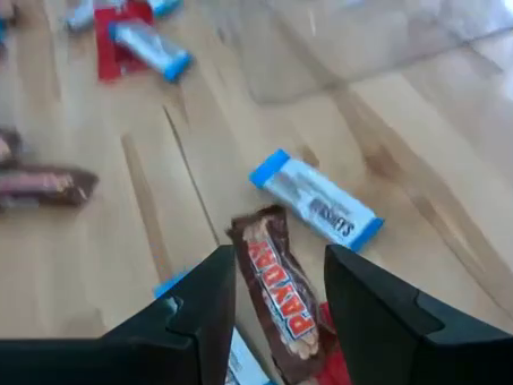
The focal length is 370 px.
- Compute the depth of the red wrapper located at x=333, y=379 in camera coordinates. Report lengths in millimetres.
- Looks like 192 millimetres.
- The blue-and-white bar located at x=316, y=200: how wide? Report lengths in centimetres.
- About 3.0 centimetres.
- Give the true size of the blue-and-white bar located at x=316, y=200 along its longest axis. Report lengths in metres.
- around 0.086 metres
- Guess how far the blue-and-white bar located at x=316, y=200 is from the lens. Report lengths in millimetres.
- 230 millimetres or so.
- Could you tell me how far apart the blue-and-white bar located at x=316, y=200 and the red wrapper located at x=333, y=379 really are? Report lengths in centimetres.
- Looks like 10.1 centimetres.
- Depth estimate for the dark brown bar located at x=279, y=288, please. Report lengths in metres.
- Around 0.210 metres.
